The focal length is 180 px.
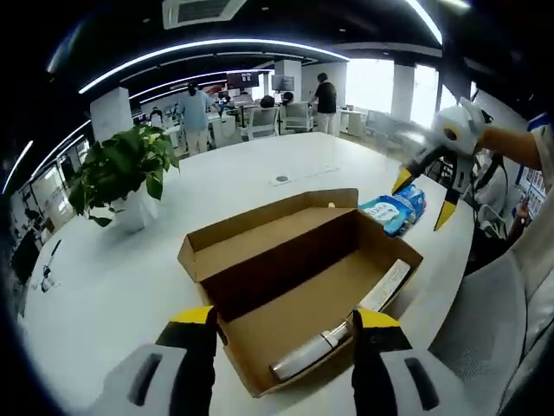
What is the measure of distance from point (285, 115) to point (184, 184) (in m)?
2.874

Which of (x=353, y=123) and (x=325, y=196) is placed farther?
(x=353, y=123)

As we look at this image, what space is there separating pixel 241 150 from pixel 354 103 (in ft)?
15.499

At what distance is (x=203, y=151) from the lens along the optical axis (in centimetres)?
242.3

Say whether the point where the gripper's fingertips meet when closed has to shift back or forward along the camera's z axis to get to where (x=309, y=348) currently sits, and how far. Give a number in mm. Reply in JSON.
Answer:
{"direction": "forward", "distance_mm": 66}

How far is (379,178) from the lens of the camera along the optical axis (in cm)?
62.7

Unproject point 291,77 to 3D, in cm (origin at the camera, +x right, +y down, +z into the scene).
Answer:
(11.6, -295.5, 274.4)

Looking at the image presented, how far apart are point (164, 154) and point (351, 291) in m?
0.535

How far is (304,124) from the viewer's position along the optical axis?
289.4cm

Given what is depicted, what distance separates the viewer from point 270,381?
17.3cm

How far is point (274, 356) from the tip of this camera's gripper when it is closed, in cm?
14.9

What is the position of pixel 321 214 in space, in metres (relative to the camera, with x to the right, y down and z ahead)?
(0.069, -0.022, 0.346)

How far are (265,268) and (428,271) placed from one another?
0.344 metres

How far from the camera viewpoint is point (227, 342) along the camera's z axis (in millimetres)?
158

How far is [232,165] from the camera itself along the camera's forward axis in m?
0.707

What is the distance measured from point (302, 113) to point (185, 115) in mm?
1936

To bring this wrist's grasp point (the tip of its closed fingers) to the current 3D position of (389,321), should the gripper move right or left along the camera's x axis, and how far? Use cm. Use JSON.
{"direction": "right", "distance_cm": 6.4}

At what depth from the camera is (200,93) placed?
1.790 metres

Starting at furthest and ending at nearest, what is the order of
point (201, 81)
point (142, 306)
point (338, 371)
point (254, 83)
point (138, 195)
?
point (201, 81)
point (254, 83)
point (138, 195)
point (142, 306)
point (338, 371)

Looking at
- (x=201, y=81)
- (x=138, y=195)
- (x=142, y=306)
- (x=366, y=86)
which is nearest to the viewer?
(x=142, y=306)

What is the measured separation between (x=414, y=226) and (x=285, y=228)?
1.188ft

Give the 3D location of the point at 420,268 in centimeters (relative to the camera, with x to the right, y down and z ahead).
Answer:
(28.9, 9.0, 30.6)

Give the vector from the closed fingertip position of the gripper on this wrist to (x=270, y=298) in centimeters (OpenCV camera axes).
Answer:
(-2.1, 6.5, 15.1)

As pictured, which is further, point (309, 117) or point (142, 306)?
point (309, 117)

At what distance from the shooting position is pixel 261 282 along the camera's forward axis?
0.262 metres

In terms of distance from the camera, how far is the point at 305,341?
0.219m
